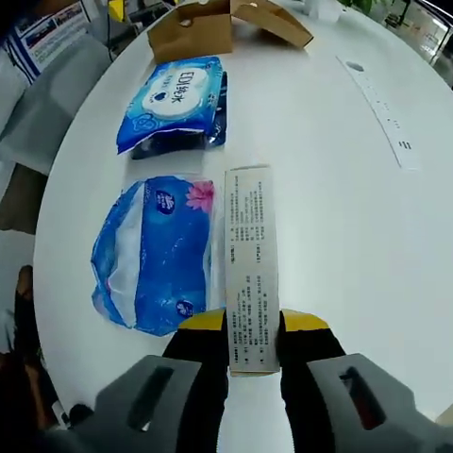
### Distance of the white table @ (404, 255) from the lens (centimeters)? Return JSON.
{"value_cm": 17.0}

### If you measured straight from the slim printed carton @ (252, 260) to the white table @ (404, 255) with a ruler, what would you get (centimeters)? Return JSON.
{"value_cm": 18.0}

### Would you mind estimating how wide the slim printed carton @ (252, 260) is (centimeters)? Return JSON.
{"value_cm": 2.7}

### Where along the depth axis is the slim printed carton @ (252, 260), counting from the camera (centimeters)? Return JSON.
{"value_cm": 10.1}

